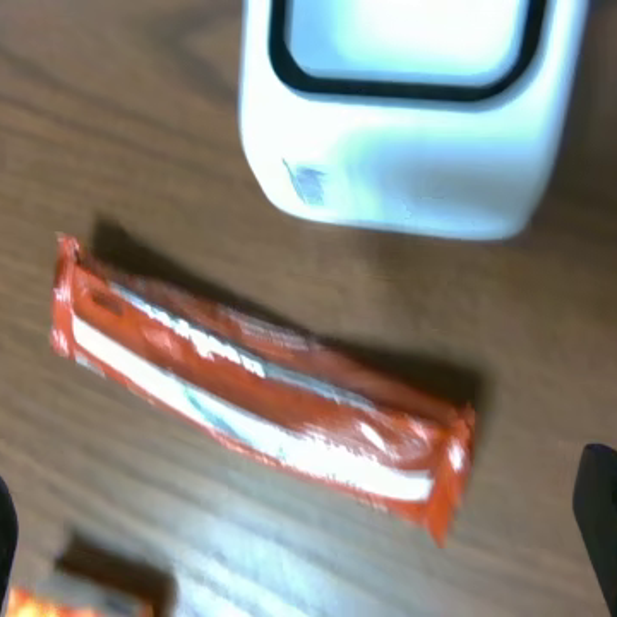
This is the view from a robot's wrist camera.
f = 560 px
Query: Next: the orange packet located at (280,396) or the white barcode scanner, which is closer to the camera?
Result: white barcode scanner
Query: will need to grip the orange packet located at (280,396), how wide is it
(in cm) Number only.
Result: 4.7
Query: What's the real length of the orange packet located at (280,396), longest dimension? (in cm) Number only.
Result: 16.2
